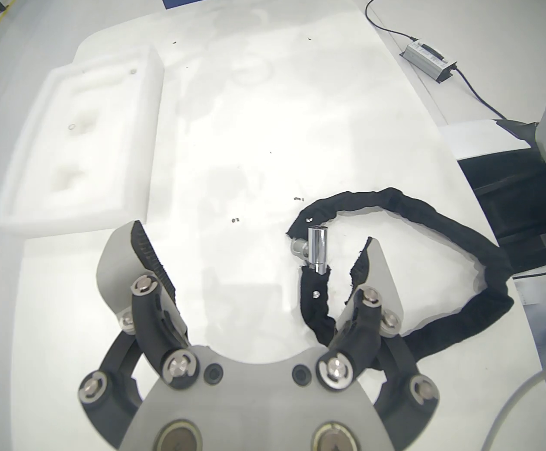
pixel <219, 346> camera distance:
0.20 meters
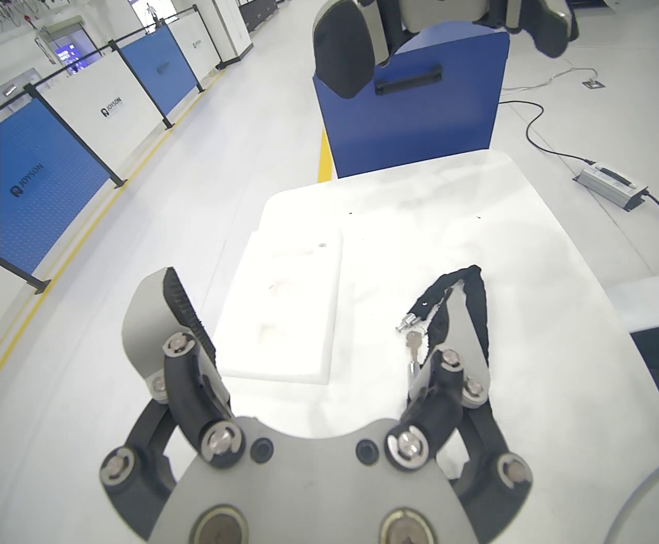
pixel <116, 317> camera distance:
1.44 meters
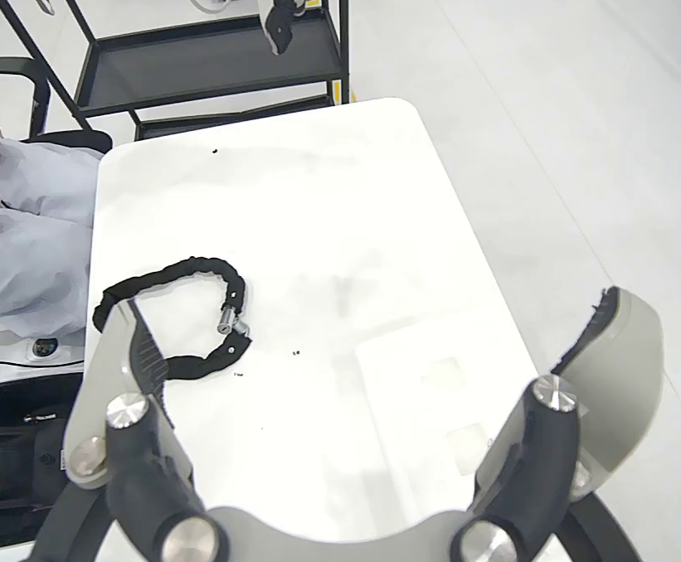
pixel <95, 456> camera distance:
0.08 meters
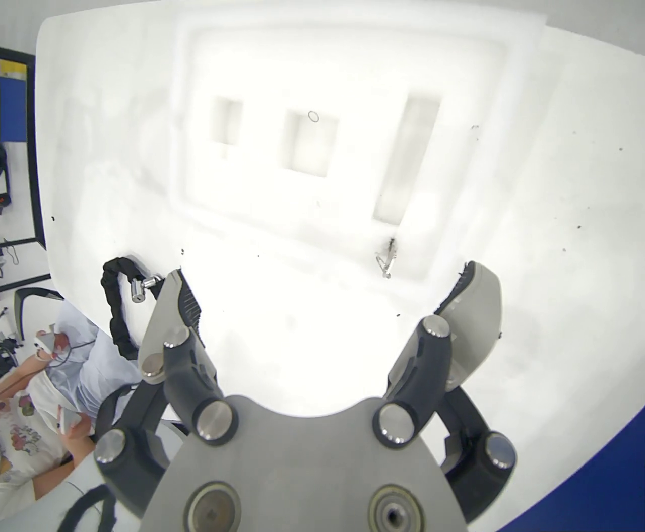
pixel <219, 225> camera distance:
0.31 meters
